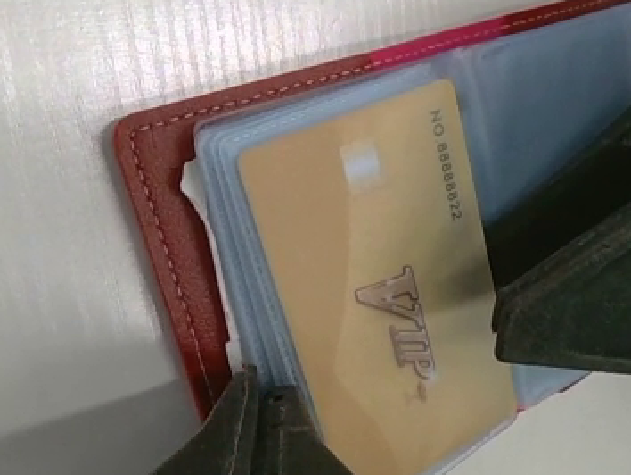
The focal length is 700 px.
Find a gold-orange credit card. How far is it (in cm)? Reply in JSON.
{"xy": [364, 202], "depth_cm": 14.6}
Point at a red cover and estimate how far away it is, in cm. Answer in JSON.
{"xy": [154, 149], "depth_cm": 13.5}
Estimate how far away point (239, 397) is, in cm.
13.2
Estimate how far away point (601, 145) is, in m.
0.163
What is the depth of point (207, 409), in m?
0.149
